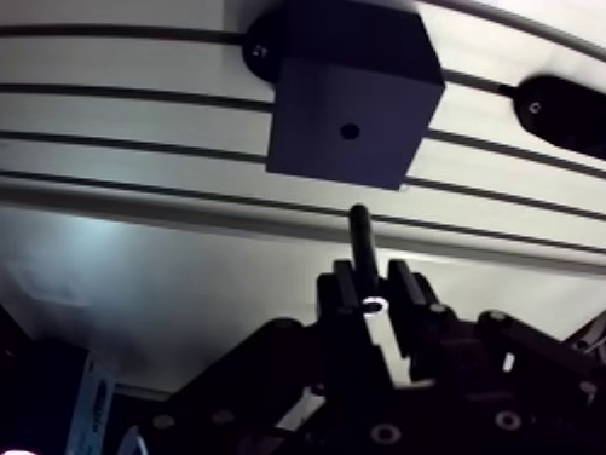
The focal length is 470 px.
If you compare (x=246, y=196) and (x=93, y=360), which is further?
(x=93, y=360)

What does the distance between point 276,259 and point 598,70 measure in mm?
310

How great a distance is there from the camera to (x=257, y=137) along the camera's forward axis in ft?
1.049

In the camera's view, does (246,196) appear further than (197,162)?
Yes

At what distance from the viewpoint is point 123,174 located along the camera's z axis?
1.162 ft

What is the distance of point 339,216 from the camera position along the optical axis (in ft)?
1.279

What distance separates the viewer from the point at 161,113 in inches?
11.89

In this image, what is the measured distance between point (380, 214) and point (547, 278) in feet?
0.684

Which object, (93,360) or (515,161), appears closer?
(515,161)

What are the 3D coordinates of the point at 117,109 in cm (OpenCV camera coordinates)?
(-12.9, -8.3, 30.0)

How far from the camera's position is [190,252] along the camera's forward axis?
420 millimetres

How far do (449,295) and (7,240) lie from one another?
471mm

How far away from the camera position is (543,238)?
1.311 ft

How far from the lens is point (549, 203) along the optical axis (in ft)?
1.199

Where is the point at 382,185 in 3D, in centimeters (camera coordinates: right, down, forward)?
(4.3, -2.3, 25.0)

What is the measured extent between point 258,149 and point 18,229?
10.58 inches

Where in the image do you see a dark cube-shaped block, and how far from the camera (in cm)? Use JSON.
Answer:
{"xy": [352, 86], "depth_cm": 20.0}

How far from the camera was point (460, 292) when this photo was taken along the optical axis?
18.10 inches
